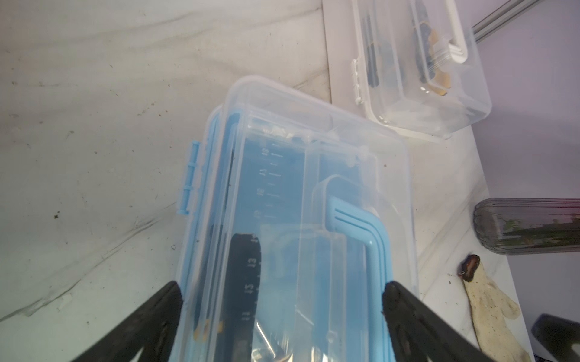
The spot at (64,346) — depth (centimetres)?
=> Depth: 14.9 centimetres.
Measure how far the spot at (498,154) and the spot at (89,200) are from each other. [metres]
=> About 0.767 metres apart.
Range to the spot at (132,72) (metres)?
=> It's about 0.206 metres away.
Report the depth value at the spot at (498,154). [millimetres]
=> Roughly 499 millimetres from the viewpoint.
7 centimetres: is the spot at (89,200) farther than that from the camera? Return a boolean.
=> true
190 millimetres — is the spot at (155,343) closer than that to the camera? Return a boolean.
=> true
